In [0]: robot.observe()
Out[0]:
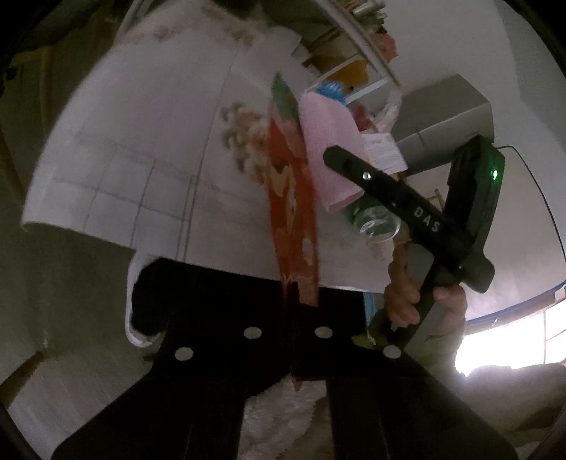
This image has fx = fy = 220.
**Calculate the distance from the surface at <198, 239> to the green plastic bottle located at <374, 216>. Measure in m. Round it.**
0.25 meters

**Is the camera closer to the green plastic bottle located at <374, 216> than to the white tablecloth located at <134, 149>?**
No

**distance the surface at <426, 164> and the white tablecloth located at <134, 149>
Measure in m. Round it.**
2.38 meters

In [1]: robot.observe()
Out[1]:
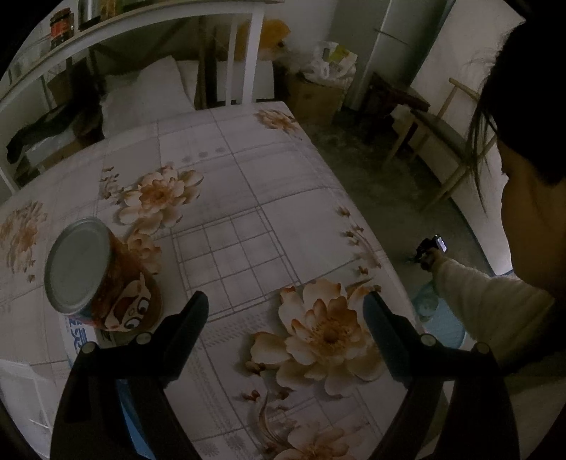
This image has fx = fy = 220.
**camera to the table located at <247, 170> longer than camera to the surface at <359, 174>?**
No

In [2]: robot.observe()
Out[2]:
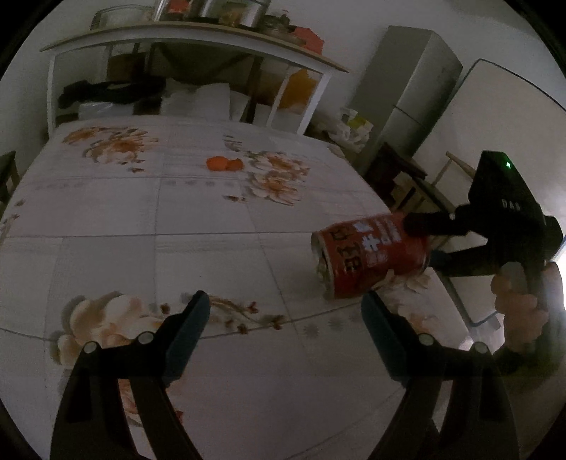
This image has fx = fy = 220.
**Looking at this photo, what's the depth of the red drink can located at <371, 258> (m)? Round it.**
0.15 meters

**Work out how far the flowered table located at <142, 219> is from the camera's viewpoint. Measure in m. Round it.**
0.17 meters

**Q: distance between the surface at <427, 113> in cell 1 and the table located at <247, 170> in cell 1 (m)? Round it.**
1.15 meters

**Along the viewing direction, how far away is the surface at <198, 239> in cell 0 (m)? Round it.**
0.14 meters

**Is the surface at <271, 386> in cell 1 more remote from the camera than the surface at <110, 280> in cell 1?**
Yes

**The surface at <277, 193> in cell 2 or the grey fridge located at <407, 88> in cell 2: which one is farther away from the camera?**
The grey fridge located at <407, 88> in cell 2

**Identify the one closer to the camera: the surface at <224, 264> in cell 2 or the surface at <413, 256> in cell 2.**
The surface at <413, 256> in cell 2

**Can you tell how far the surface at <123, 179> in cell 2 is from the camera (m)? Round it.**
0.20 meters

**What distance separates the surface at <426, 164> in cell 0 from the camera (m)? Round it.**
1.77 meters

